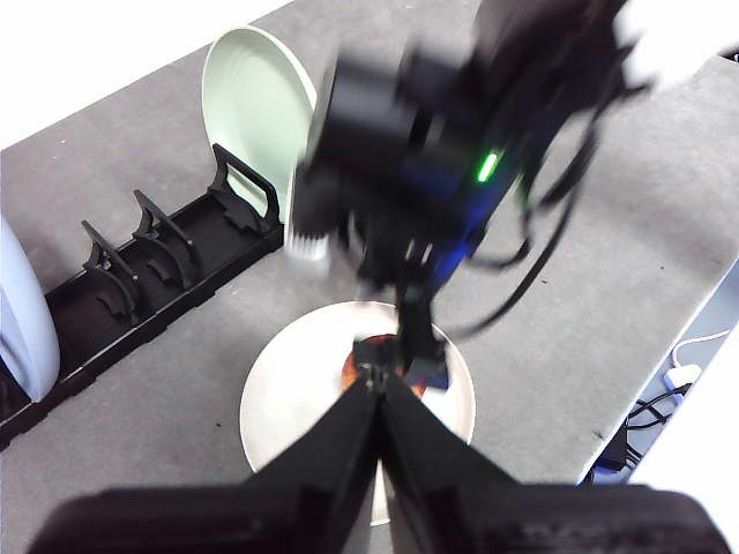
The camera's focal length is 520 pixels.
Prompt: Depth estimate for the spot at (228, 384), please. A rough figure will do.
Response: Approximately 49 cm.

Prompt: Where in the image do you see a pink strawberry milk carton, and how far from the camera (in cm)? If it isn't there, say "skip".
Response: skip

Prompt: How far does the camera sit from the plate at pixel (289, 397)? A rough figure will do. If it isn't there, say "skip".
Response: Approximately 48 cm.

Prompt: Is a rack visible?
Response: Yes.

